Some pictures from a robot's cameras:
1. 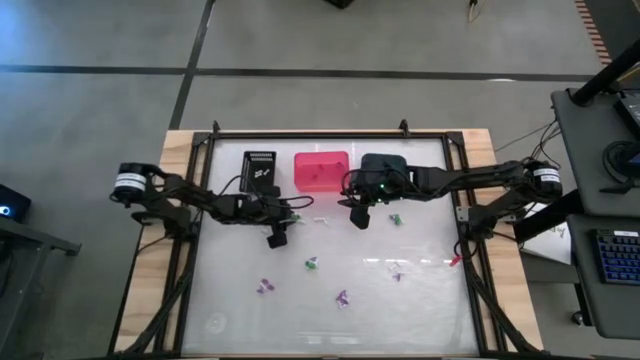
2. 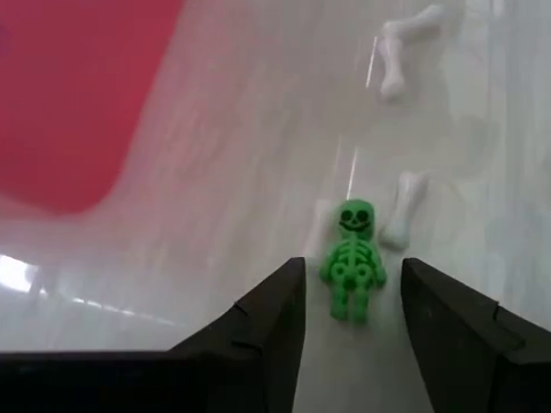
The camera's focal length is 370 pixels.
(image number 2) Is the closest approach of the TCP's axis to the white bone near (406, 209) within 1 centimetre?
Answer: no
